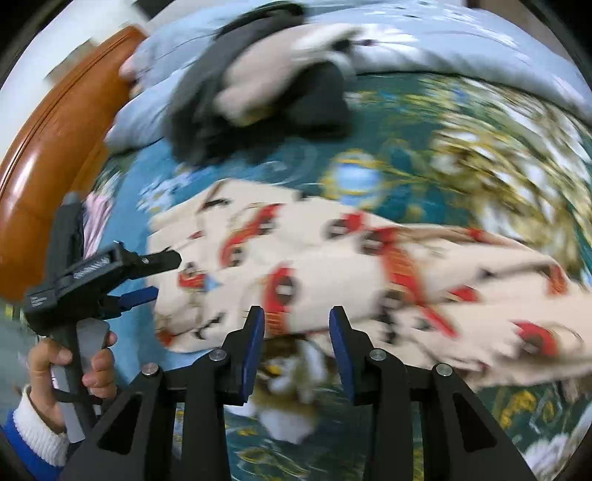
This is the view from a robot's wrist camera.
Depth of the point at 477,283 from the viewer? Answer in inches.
Close to 5.1 inches.
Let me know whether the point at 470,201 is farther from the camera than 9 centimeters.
Yes.
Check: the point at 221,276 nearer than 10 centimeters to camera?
No.
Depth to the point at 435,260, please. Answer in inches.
The camera is 5.8 inches from the point at 435,260.
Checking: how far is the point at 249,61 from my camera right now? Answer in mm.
That's 205 millimeters.
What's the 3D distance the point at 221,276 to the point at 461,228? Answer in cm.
23.7 centimeters or so.
